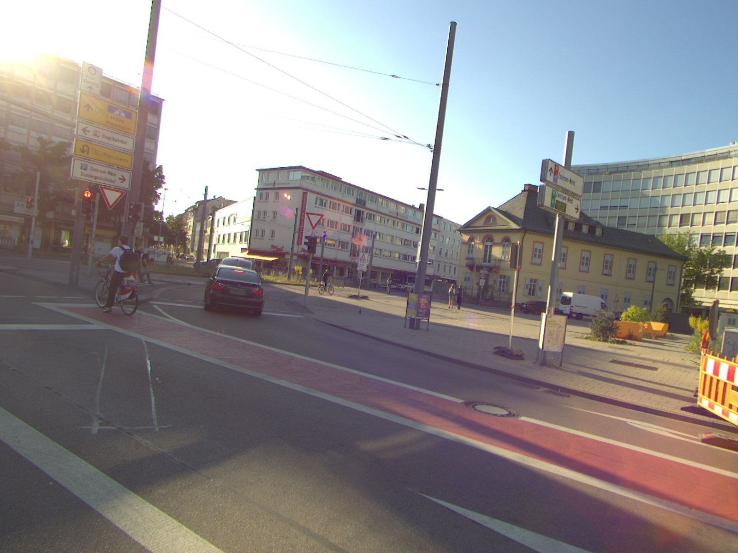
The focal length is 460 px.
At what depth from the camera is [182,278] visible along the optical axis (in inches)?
1144

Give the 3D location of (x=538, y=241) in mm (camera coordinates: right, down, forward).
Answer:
(19668, -3892, 51887)

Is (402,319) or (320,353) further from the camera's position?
(402,319)

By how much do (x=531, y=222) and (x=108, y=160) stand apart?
4621 centimetres

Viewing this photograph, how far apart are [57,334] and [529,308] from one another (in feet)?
131

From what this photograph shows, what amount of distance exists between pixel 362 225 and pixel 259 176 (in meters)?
18.2

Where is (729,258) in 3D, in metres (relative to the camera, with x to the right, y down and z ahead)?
(47.43, -2.33, 57.31)

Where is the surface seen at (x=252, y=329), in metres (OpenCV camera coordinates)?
(-2.91, 1.29, 11.58)

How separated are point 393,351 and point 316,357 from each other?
2.73 meters

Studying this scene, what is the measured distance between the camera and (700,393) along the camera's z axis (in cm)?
914

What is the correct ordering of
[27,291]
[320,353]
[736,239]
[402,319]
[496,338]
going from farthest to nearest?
1. [736,239]
2. [402,319]
3. [496,338]
4. [27,291]
5. [320,353]

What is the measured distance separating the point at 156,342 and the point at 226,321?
425 centimetres

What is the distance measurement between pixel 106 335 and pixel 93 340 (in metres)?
0.53

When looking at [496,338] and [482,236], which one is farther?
[482,236]

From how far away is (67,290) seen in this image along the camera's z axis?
1441 cm

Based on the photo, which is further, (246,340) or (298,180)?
(298,180)

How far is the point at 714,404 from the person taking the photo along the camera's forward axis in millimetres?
7592

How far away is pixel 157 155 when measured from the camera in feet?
195

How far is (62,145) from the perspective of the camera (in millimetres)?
46556

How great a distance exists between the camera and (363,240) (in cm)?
7930

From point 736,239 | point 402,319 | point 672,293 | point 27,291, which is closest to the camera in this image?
point 27,291

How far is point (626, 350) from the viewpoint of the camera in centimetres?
1744

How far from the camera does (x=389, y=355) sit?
10519mm
